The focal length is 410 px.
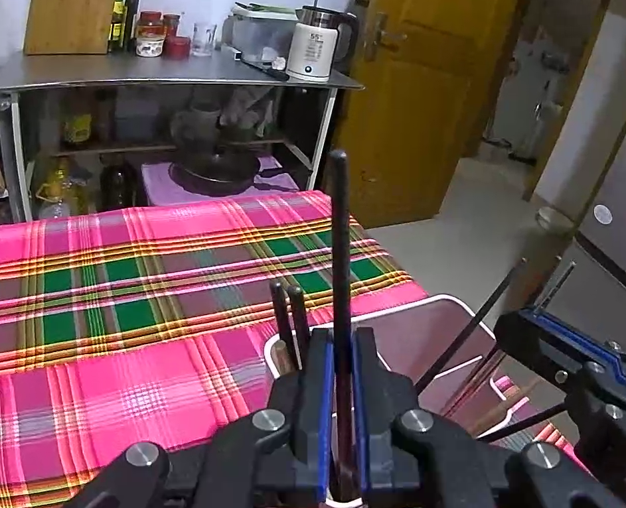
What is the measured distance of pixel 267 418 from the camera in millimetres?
83

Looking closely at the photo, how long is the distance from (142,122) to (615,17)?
2.903 meters

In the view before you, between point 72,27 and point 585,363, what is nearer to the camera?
point 585,363

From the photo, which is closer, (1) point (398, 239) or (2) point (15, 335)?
(2) point (15, 335)

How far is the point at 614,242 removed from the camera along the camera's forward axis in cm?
88.2

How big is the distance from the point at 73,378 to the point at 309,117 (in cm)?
140.5

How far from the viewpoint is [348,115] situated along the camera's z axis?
147.9 cm

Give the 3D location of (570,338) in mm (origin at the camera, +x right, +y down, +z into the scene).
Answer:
(105, 36, 141)

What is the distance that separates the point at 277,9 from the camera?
1.267 metres

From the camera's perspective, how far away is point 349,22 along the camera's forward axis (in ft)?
3.807

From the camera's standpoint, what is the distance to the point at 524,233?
2.338 metres

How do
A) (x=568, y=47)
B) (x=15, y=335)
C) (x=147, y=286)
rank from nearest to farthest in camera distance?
(x=15, y=335), (x=147, y=286), (x=568, y=47)

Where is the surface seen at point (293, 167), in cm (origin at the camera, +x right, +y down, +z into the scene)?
(-7.9, -34.4, 160.4)

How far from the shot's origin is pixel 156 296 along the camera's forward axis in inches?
16.08

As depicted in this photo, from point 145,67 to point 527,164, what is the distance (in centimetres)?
355.1

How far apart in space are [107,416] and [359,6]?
1.798 metres

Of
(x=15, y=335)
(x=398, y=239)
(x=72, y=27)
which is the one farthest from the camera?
(x=398, y=239)

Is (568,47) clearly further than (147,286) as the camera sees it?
Yes

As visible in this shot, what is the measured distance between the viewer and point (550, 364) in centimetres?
12.9

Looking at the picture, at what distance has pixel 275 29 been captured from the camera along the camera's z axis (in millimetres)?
1266

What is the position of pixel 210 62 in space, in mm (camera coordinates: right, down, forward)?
(-356, -638, 1232)

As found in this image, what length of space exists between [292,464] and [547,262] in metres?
2.447

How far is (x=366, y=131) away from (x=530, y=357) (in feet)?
5.049
